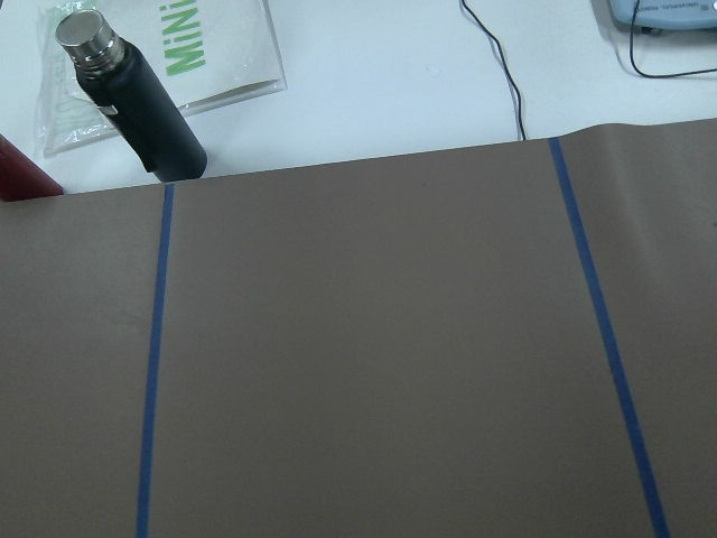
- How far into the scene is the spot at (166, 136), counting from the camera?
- Approximately 0.60 m
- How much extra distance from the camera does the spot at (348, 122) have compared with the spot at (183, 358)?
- Approximately 0.21 m
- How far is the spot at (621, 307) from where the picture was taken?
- Approximately 0.45 m
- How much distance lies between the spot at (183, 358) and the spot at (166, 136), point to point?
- Approximately 0.27 m
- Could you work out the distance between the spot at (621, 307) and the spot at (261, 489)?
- Approximately 0.34 m
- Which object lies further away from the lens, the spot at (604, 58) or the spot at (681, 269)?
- The spot at (604, 58)
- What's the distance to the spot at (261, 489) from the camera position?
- Approximately 0.42 m
